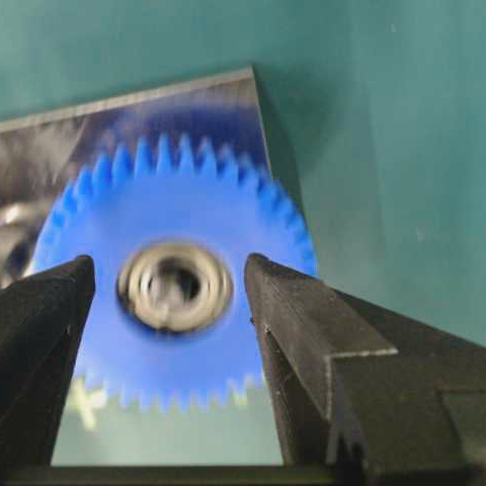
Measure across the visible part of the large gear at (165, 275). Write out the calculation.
Physical span ≈ 9.2 cm
Endpoints: (108, 391), (230, 148)
Apparent span = √((230 - 108)² + (391 - 148)²) = 272 px
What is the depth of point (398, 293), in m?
0.27
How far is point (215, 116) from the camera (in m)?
0.23
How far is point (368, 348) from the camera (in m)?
0.09
